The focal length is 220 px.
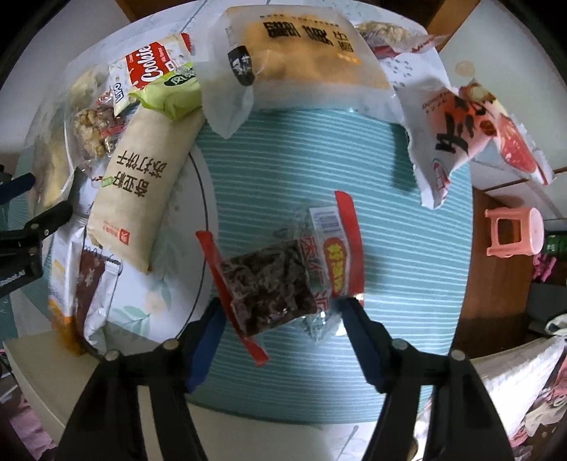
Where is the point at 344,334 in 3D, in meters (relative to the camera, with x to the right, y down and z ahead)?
(0.037, 0.054, 0.119)

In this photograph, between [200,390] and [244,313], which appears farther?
[200,390]

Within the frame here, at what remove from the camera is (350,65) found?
0.083 meters

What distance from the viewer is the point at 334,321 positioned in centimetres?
11.0

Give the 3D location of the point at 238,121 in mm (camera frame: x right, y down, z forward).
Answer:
(-20, -55, 84)

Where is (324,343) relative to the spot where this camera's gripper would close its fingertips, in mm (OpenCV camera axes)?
(23, 23, -10)

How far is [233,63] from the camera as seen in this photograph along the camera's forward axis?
6.9 centimetres

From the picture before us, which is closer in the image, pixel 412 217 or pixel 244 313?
pixel 244 313

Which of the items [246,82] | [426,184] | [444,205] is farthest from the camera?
[444,205]

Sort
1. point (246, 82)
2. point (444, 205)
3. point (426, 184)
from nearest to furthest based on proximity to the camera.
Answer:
point (246, 82) → point (426, 184) → point (444, 205)

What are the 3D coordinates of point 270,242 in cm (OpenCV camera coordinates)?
(-0.7, -0.1, 11.8)

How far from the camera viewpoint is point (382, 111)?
0.109 m

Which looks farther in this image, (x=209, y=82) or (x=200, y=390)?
(x=200, y=390)

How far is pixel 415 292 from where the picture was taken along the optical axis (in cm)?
11.8

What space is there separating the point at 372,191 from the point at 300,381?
0.127 meters

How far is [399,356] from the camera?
6.3 cm

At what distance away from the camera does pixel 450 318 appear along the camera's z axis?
0.119 m

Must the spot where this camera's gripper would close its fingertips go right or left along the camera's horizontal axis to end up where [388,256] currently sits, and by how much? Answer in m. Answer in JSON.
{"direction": "right", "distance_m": 0.061}

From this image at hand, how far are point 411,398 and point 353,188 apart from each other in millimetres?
108

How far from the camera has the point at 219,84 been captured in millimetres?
74

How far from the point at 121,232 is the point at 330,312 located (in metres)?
0.132

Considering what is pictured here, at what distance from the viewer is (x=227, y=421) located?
4.41 inches

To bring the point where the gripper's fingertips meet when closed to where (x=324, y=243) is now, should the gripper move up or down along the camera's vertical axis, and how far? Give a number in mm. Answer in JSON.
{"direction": "up", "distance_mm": 37}

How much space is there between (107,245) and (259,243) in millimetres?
103

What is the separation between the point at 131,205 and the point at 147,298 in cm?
6.1

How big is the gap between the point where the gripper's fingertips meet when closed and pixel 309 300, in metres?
0.031

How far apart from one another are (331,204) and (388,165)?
4.7 centimetres
